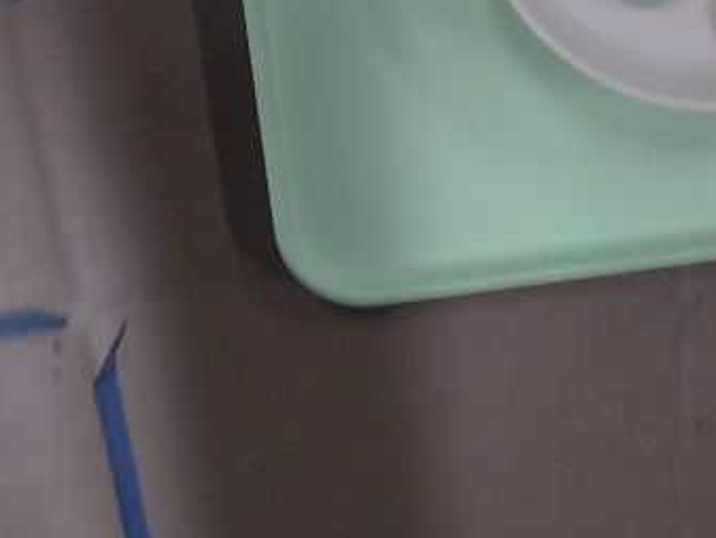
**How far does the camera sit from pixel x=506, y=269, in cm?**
37.1cm

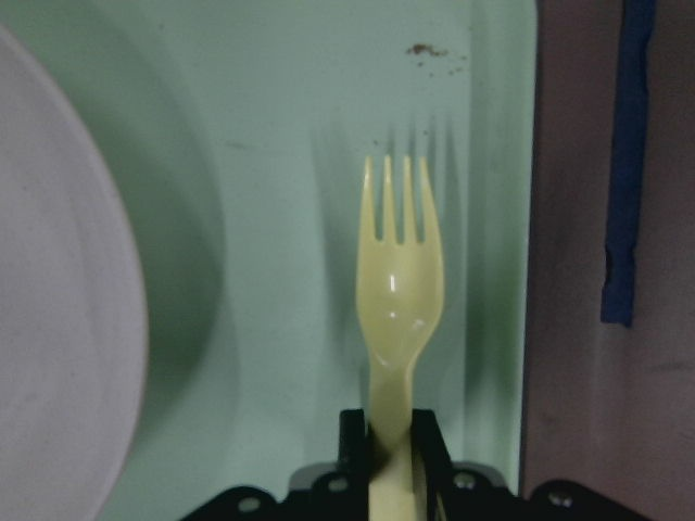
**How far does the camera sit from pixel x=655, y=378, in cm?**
16.4cm

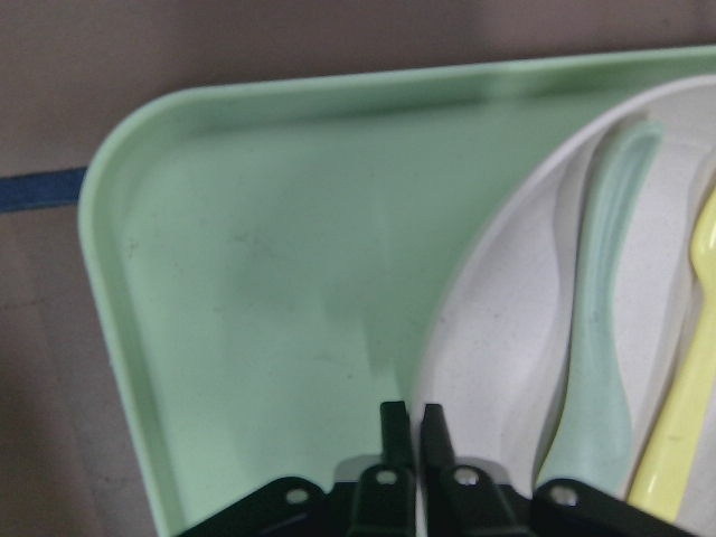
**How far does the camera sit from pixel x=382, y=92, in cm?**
15.9cm

